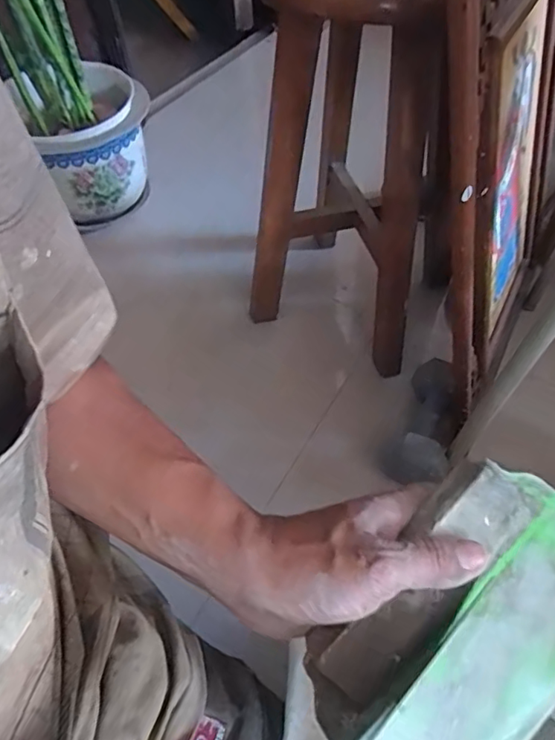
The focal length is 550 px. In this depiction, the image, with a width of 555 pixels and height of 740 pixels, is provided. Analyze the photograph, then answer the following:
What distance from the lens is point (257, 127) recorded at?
1.805m

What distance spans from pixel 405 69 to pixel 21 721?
0.596 m

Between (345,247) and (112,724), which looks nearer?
(112,724)

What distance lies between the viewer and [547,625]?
0.307m

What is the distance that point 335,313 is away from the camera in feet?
3.098

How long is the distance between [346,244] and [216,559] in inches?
31.63

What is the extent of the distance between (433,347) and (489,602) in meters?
0.670

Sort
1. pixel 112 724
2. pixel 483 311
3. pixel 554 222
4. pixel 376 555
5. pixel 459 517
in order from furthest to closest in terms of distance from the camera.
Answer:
pixel 554 222 → pixel 483 311 → pixel 112 724 → pixel 459 517 → pixel 376 555

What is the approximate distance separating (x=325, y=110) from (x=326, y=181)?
0.102 m

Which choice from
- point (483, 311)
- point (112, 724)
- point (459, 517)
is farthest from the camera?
point (483, 311)

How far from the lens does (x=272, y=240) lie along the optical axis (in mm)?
788

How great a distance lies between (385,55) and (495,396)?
1.730 ft

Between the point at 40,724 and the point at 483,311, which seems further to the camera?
the point at 483,311

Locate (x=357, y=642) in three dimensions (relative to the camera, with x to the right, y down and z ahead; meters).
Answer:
(0.041, 0.138, 0.275)

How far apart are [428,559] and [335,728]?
0.105 m

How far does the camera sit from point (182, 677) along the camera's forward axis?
1.206ft

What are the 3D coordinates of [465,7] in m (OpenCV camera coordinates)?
(0.135, -0.258, 0.382)

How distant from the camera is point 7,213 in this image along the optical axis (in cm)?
24.2

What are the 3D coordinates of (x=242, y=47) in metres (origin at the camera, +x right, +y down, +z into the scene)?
(-0.104, -1.002, 1.721)

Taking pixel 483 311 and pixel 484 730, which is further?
pixel 483 311

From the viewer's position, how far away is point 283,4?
56.4cm

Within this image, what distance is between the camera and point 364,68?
2.718ft

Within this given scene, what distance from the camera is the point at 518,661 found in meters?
0.304
